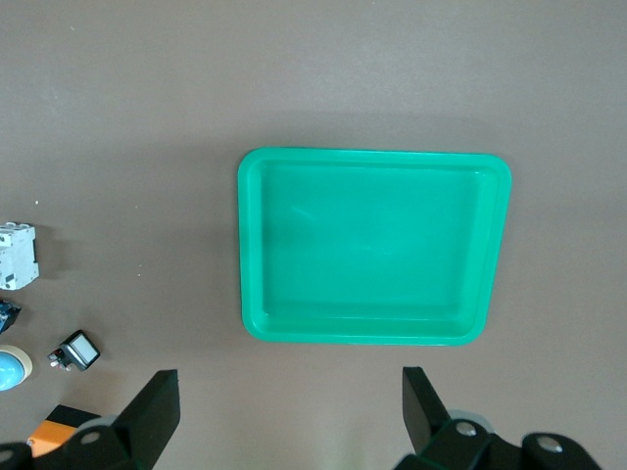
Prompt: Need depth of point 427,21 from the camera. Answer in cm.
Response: 42.4 cm or so.

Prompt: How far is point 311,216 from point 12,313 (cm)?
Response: Around 44.6 cm, point to point.

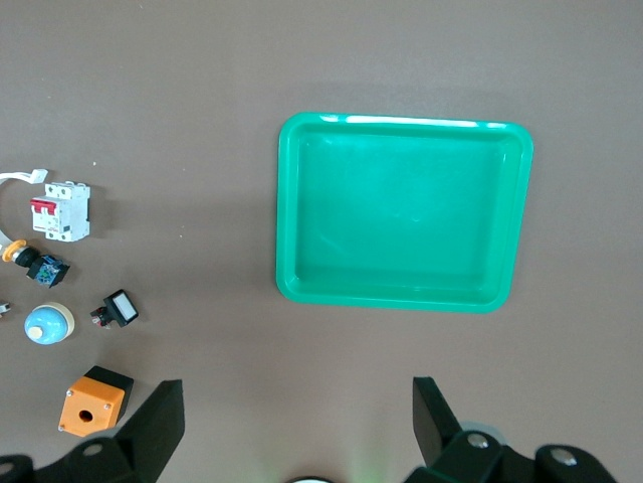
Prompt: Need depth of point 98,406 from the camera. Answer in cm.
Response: 57.7 cm or so.

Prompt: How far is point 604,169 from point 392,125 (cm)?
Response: Around 29.6 cm, point to point.

